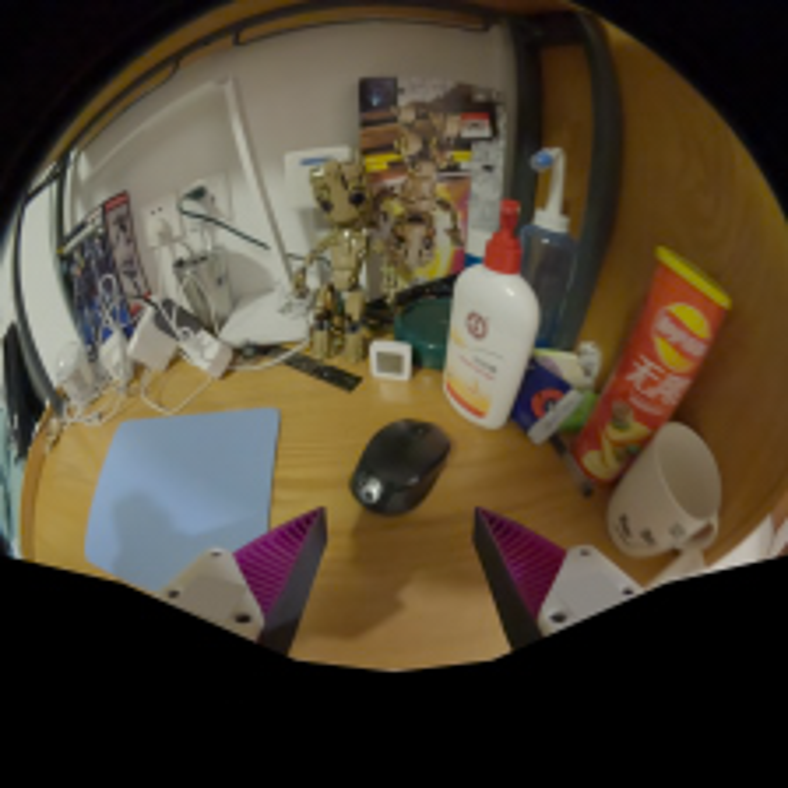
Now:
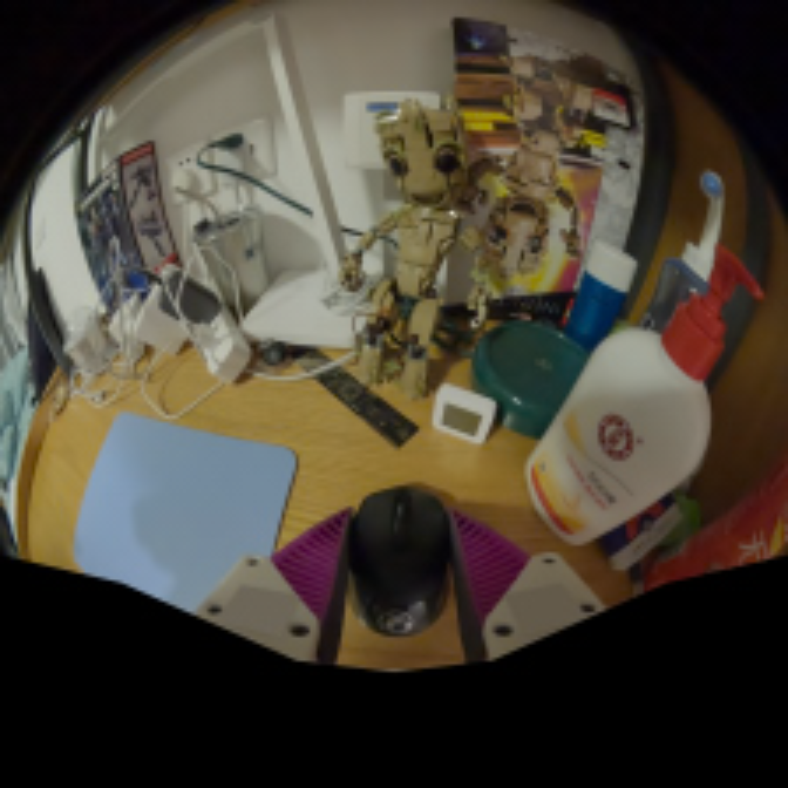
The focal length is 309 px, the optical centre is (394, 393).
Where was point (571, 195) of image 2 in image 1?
[448, 201]
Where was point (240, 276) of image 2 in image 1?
[214, 300]
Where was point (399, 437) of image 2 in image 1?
[349, 385]
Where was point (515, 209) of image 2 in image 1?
[409, 221]
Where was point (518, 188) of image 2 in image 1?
[409, 205]
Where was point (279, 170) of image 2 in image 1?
[235, 216]
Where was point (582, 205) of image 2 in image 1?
[458, 207]
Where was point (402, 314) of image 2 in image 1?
[339, 307]
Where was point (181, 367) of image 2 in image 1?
[171, 378]
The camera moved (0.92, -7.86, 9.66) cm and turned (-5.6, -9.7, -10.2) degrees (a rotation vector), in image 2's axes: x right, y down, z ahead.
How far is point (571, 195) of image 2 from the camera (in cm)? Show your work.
Match in image 1: (448, 201)
Lens distortion: too large to triangulate
Depth by eye ≈ 20.3 cm
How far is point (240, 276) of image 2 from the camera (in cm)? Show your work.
Match in image 1: (214, 300)
Lens distortion: too large to triangulate
Depth by eye ≈ 30.5 cm
